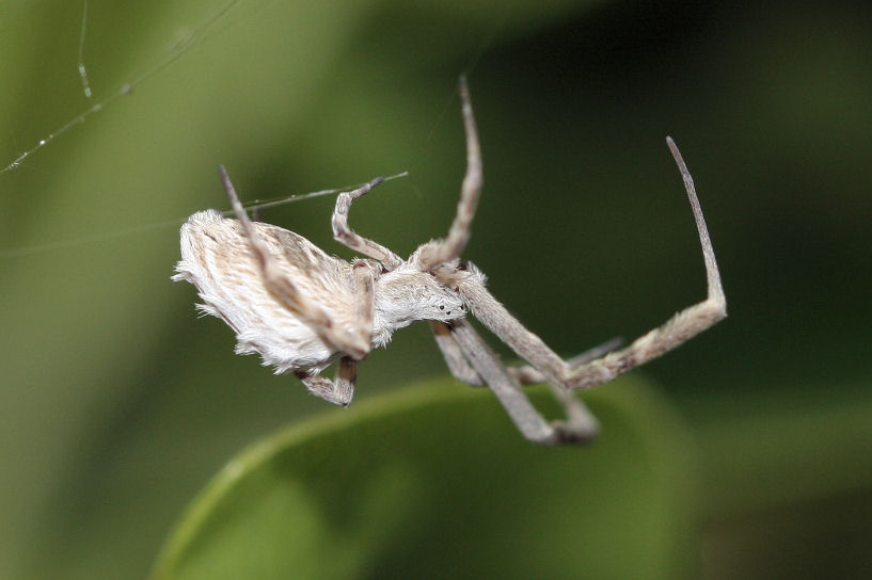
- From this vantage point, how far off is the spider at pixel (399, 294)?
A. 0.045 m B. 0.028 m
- B. 0.028 m
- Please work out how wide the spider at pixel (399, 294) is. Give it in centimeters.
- 0.7 cm
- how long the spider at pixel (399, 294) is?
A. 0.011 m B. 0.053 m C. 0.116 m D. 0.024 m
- A. 0.011 m
